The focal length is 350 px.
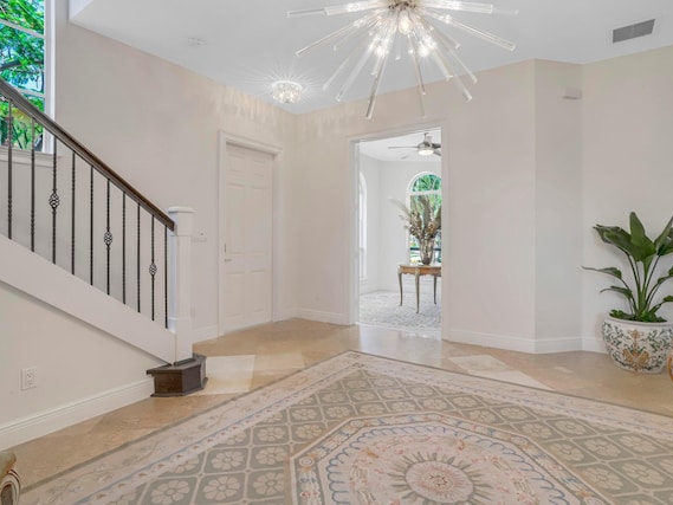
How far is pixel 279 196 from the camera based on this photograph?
497cm

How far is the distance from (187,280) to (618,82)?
449 centimetres

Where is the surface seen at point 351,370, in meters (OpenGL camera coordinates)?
(0.14, -1.03, -3.07)

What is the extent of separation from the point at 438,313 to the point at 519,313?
1947 mm

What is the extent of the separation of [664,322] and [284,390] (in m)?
3.31

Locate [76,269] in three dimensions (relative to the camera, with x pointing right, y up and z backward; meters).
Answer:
(-2.18, -0.14, -3.03)

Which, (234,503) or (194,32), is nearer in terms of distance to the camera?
(234,503)

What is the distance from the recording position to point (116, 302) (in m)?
2.42

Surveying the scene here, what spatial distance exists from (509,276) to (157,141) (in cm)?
388

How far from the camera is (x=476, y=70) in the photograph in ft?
12.4

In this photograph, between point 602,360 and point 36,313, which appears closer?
point 36,313

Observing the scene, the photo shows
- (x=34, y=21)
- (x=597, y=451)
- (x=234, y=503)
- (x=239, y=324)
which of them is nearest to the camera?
(x=234, y=503)

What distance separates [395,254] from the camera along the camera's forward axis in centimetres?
830

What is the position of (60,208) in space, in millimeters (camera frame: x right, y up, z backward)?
(-2261, 360, -2982)

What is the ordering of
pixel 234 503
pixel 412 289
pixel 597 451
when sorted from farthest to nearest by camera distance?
pixel 412 289
pixel 597 451
pixel 234 503

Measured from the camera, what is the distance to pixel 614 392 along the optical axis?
257cm

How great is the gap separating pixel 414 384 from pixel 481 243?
185cm

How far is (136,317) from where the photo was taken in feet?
8.26

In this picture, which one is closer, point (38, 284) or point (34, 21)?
point (38, 284)

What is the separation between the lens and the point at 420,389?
2.67 meters

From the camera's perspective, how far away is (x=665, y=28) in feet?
9.69

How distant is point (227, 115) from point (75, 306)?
9.38 feet

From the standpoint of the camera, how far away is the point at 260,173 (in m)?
4.83
